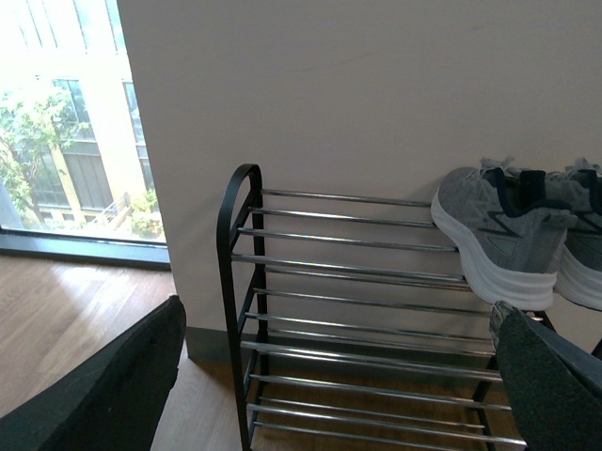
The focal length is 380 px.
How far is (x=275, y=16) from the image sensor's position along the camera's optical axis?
474 millimetres

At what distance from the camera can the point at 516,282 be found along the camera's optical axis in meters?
0.35

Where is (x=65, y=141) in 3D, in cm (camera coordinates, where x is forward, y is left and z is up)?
(116.8, 73.8, 28.0)

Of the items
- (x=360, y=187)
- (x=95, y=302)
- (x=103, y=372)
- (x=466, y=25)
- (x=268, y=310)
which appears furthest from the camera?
(x=95, y=302)

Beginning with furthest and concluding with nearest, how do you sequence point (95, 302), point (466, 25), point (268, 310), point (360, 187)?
1. point (95, 302)
2. point (268, 310)
3. point (360, 187)
4. point (466, 25)

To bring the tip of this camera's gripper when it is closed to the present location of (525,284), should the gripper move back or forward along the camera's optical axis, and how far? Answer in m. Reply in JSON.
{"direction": "forward", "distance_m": 0.248}

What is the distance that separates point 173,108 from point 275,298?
0.38m

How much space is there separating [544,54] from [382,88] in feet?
0.65

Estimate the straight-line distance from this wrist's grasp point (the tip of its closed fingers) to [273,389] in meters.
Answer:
0.80

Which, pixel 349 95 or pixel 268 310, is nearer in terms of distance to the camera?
pixel 349 95

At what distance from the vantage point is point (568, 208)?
0.34m

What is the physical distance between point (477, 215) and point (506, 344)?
0.32 metres

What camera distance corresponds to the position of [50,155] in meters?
1.20

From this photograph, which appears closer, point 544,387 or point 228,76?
point 544,387

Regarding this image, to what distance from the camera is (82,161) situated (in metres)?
1.20

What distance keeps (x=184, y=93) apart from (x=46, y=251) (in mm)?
1010

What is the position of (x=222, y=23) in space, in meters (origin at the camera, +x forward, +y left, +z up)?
(0.485, 0.102, 0.271)

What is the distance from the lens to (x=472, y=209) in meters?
0.39

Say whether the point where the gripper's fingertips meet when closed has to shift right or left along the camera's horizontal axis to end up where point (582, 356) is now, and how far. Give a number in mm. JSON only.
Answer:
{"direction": "right", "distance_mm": 51}

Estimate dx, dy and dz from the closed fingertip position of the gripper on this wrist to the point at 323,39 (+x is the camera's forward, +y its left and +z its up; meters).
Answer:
(0.379, -0.020, 0.267)

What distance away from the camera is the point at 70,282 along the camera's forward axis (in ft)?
3.58

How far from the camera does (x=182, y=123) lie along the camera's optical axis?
22.03 inches

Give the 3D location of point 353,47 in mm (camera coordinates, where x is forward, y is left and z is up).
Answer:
(482, -68, 237)

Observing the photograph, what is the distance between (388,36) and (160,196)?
1.390 ft

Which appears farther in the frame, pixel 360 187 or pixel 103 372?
pixel 360 187

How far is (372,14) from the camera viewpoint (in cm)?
46.0

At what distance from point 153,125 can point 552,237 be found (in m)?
0.53
